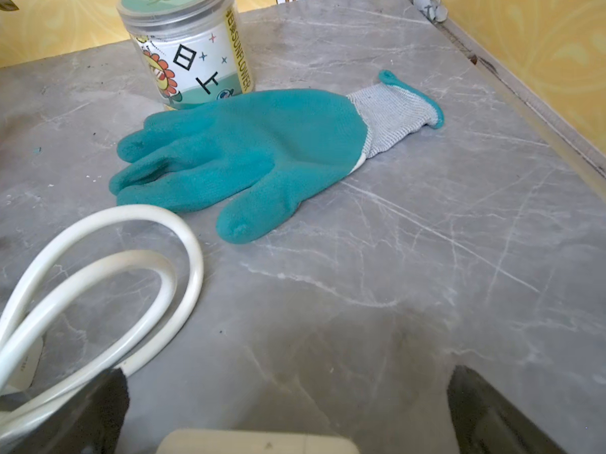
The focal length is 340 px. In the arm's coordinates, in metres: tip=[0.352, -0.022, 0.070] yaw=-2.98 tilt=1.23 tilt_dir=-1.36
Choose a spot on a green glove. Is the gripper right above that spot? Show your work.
Green glove: pixel (256, 150)
Where the gripper would land: (302, 436)
Gap right in the image ≈ -0.022 m
Gap up in the image ≈ 0.145 m
Image right, in the arm's axes = (cos(yaw), sin(yaw)) = (cos(-2.98), sin(-2.98)) = (-0.987, -0.161)
Image up, in the arm's axes = (-sin(yaw), cos(yaw)) = (0.161, -0.987)
Move = gap right · image right + gap up · image up = -0.022 · (-0.987, -0.161) + 0.145 · (0.161, -0.987) = (0.045, -0.140) m
Goal = tip + move = (0.352, -0.022) + (0.045, -0.140) = (0.397, -0.162) m
Distance to move = √(0.045² + (-0.140)²) = 0.147 m
Lined up (within 0.02 m)? 0.147 ≥ 0.02, so no
